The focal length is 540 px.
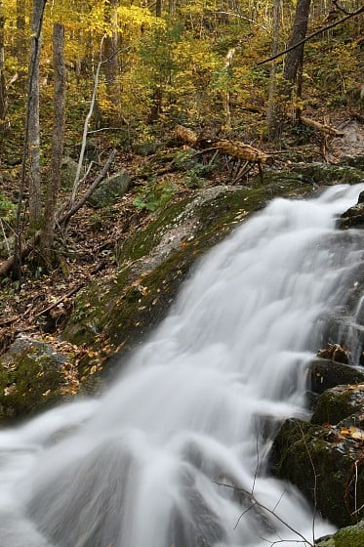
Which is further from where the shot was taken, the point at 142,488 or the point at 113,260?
the point at 113,260

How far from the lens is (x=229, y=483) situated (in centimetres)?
437

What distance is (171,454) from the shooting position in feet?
16.2

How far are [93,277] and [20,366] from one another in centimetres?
228

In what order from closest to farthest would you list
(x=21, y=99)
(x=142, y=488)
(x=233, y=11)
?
(x=142, y=488) < (x=21, y=99) < (x=233, y=11)

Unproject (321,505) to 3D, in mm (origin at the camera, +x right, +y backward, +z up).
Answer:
(978, -3746, -1628)

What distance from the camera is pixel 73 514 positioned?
4.61 metres

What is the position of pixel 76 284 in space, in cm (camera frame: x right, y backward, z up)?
(-182, -919, -20)

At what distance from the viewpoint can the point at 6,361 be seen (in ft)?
25.2

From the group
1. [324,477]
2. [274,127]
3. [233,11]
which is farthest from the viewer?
[233,11]

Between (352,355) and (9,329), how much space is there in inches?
229

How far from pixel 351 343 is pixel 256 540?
198 centimetres

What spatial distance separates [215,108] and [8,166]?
5623 mm

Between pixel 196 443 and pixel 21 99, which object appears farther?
pixel 21 99

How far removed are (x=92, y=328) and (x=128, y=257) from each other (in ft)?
5.80

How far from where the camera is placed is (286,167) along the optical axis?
1017 cm

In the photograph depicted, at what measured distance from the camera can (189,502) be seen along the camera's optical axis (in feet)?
13.9

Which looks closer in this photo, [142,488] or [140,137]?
[142,488]

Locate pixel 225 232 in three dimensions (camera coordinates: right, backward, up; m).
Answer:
(0.63, -7.86, 0.59)

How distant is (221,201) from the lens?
8714 mm

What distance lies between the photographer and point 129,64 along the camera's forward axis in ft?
56.9

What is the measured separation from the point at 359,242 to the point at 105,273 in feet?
14.0

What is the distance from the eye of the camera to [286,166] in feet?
33.7
